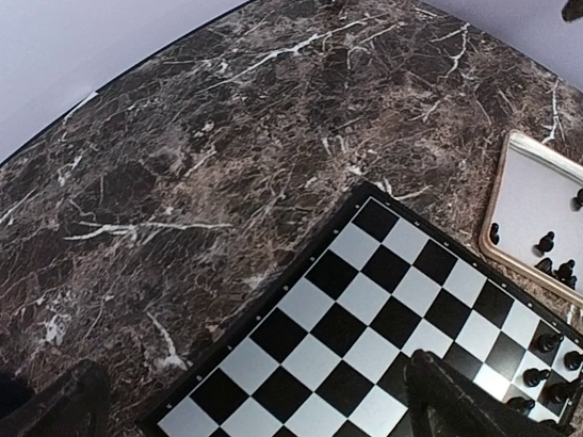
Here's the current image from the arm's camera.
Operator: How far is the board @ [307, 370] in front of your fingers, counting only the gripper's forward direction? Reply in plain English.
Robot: The gripper's remaining advance to be level with the board @ [307, 370] is 4.0 in.
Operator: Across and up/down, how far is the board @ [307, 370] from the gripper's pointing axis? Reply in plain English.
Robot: Aligning the claw with the board @ [307, 370] in the end effector's frame takes 1.5 in to the right and 5.0 in down.
